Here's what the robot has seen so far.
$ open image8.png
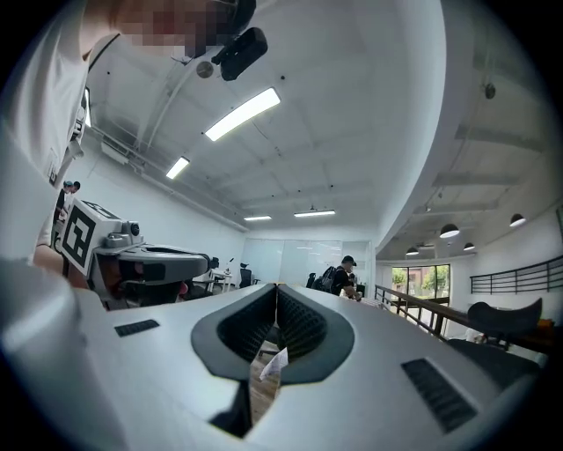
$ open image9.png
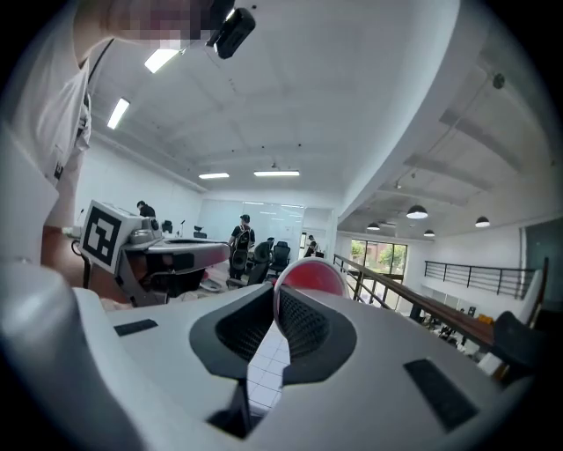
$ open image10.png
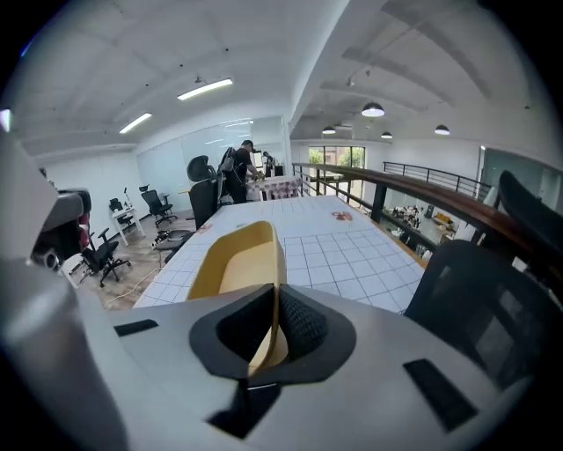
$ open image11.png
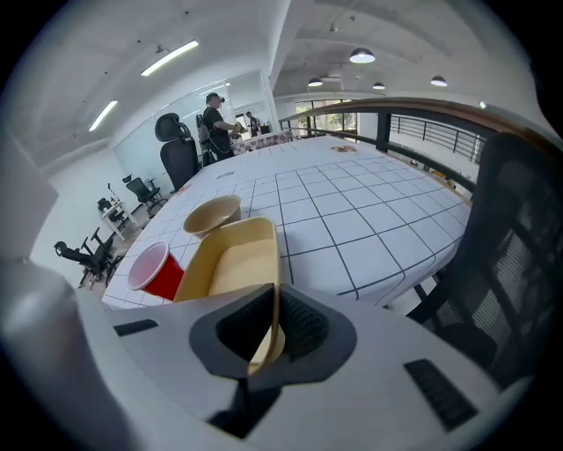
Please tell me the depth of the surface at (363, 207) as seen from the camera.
approx. 0.8 ft
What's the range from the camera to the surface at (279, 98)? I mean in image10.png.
approx. 9.2 ft
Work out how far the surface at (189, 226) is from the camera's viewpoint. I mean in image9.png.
approx. 16.8 ft
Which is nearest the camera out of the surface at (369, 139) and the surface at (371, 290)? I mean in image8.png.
the surface at (369, 139)
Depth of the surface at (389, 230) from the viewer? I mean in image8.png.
approx. 7.1 ft
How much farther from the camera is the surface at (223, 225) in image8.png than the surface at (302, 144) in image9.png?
8.4 ft
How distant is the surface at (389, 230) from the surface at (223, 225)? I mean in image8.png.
approx. 19.1 ft
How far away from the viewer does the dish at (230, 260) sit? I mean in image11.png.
approx. 0.6 ft
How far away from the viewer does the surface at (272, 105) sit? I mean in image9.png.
approx. 7.1 ft
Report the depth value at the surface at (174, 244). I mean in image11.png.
approx. 0.9 ft
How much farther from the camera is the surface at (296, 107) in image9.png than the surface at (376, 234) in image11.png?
6.4 ft
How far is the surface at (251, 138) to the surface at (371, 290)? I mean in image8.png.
approx. 17.1 ft
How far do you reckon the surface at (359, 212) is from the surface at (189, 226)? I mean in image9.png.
approx. 25.2 ft
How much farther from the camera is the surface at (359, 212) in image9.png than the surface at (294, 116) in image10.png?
10.1 ft
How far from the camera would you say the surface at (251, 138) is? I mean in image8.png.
approx. 9.0 ft
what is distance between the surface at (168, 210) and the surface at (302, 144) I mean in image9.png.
approx. 16.7 ft
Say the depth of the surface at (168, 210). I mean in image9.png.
approx. 13.7 ft
